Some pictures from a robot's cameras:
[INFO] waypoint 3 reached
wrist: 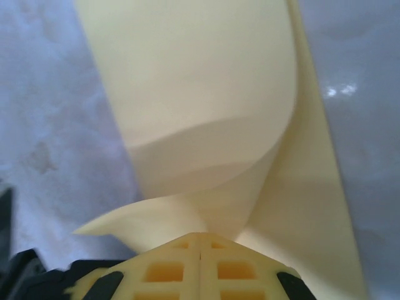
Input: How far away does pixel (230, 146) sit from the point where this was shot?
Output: Somewhere near 95 millimeters.
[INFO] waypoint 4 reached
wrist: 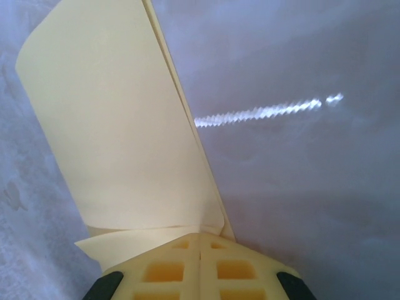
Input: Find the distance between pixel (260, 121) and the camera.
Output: Around 70 millimeters.
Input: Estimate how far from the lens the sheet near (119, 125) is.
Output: Depth: 104 millimeters.
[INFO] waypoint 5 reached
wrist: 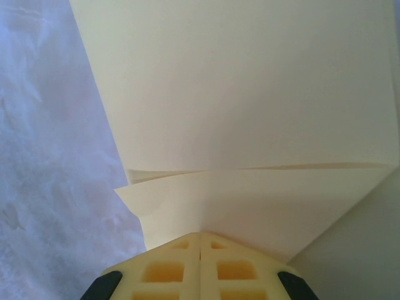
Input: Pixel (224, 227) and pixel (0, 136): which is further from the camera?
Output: I think pixel (0, 136).
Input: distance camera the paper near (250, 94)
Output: Around 68 millimeters.
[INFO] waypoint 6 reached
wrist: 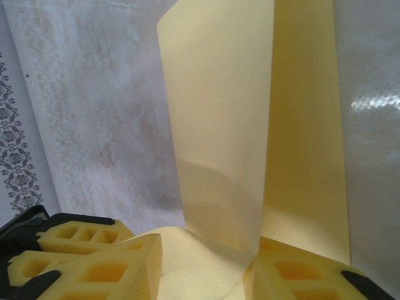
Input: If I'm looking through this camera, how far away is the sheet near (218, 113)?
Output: Looks like 118 millimeters.
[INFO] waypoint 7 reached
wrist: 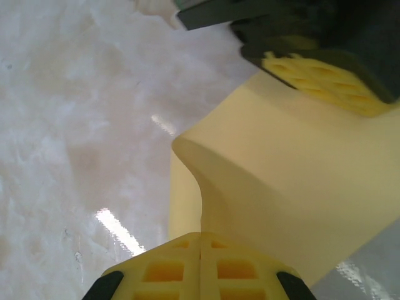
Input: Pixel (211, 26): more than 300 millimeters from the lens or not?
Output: No.
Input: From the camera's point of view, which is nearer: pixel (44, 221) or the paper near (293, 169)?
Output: I'd say the paper near (293, 169).
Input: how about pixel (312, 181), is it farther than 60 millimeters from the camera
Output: Yes.
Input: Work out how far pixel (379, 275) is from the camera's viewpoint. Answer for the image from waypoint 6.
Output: Its depth is about 82 millimeters.
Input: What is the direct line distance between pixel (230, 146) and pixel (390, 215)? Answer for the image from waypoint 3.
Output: Straight line: 54 millimeters.
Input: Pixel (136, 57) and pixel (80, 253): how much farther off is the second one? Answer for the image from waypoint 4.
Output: Estimated 74 millimeters.
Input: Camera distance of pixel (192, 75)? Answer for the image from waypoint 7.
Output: 149 millimeters or so.
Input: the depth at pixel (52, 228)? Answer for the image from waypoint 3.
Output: Its depth is about 232 millimeters.
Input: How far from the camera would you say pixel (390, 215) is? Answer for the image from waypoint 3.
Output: That's 71 millimeters.
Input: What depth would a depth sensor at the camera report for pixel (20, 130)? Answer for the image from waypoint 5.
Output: 161 millimeters, roughly.
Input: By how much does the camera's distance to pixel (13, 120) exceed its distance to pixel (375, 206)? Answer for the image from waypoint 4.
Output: Around 106 millimeters deeper.
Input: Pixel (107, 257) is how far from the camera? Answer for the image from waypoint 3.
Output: Depth: 181 millimeters.
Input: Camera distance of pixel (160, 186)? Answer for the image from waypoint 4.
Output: I'd say 100 millimeters.
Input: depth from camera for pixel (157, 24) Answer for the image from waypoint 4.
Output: It's about 80 millimeters away.
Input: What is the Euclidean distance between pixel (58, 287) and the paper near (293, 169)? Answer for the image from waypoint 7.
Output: Estimated: 150 millimeters.
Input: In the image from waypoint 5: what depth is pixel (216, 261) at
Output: 69 millimeters from the camera.
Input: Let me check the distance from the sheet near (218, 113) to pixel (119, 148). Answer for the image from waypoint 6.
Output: They're about 143 millimeters apart.
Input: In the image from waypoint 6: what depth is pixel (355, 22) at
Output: Roughly 72 millimeters.
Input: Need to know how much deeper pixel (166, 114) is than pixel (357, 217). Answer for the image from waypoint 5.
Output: My estimate is 24 millimeters.
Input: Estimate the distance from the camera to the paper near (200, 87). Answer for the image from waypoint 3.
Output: 96 millimeters or so.
